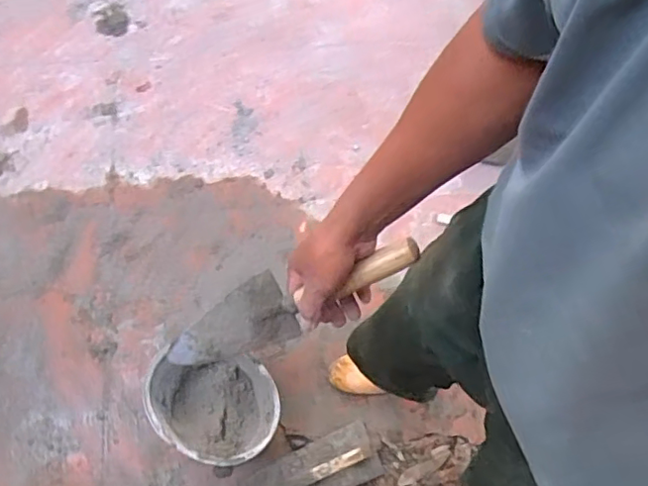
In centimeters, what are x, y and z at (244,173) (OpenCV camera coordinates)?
(-21.9, -18.2, 157.1)

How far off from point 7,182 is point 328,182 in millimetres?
864

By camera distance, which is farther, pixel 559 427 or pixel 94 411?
pixel 94 411

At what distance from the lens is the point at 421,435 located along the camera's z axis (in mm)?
1301

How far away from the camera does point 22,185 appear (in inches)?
60.36

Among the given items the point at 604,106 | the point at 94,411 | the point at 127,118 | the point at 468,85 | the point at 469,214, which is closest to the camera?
the point at 604,106

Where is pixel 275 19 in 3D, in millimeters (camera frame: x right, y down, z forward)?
(-152, -671, 1823)

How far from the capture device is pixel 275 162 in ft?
5.20

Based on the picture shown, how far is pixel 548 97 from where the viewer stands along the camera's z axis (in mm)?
284

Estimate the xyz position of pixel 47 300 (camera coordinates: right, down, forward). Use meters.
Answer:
(-0.688, 0.144, 1.387)

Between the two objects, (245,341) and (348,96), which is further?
(348,96)

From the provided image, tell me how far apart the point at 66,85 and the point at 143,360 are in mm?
886

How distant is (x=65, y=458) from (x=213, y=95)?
3.435ft

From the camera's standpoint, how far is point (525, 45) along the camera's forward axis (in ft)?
1.28

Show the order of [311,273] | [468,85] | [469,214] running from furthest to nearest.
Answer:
[469,214], [311,273], [468,85]

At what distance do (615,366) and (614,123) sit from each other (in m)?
0.13

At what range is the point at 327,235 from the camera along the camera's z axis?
1.782 ft

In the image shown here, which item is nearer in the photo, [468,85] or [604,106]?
[604,106]

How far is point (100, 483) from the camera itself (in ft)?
3.92

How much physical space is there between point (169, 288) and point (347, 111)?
703 mm

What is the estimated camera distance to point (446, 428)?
4.284 ft

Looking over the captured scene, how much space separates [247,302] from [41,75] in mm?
1430

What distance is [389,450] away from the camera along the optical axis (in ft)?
4.22
